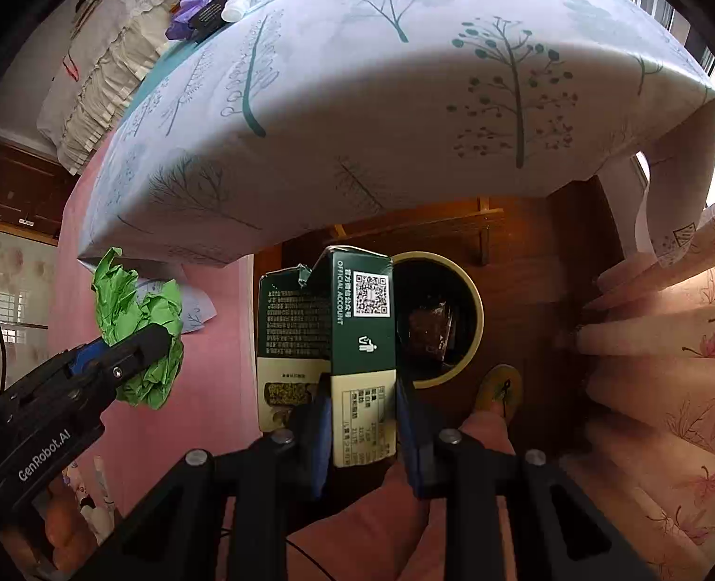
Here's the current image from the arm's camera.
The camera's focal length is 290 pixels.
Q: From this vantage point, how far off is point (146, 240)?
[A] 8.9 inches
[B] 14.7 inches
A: A
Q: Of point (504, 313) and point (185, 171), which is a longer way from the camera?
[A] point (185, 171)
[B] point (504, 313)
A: B
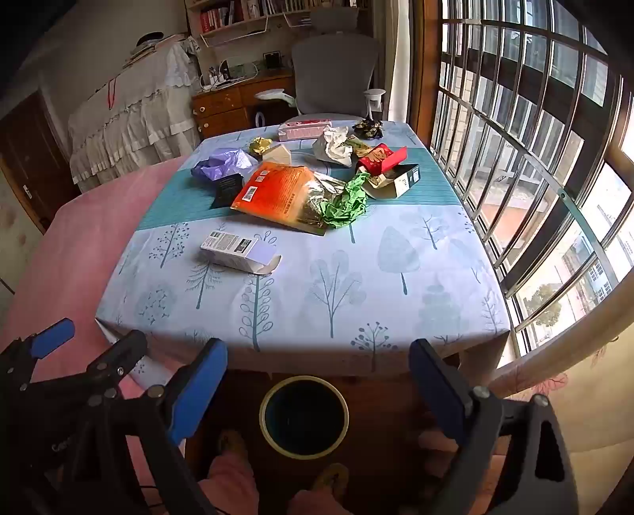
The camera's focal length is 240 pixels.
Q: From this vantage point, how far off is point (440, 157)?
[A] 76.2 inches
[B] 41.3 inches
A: B
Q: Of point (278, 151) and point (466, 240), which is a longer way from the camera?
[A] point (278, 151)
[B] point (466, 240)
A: A
